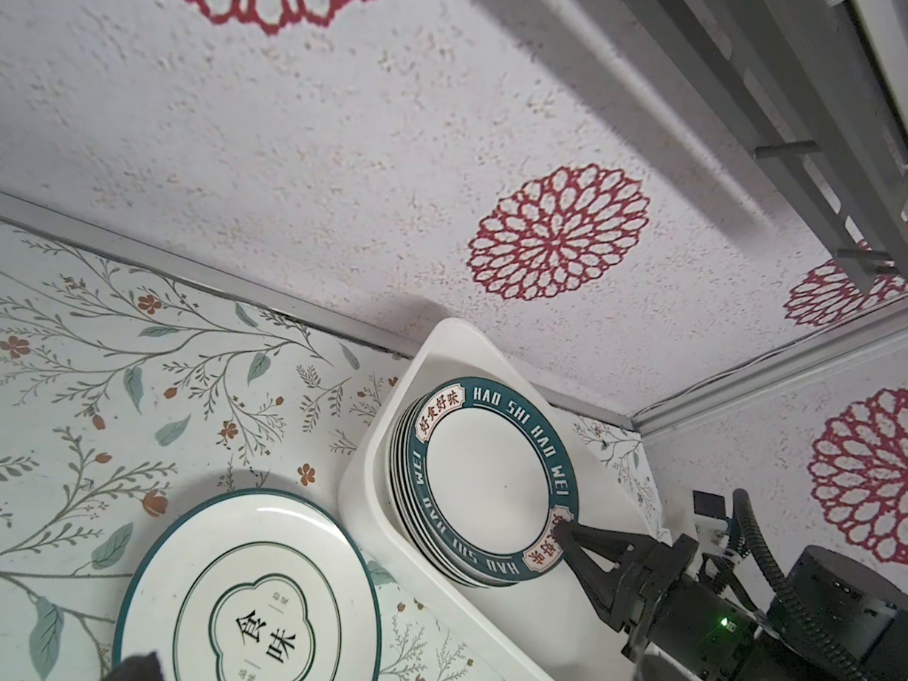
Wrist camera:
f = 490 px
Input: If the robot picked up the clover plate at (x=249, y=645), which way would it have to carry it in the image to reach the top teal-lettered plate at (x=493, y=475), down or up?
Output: up
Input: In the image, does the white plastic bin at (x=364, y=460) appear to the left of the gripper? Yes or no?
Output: yes
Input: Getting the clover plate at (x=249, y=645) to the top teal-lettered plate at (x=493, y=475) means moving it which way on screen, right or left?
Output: right
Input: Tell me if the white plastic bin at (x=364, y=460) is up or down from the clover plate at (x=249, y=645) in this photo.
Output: up
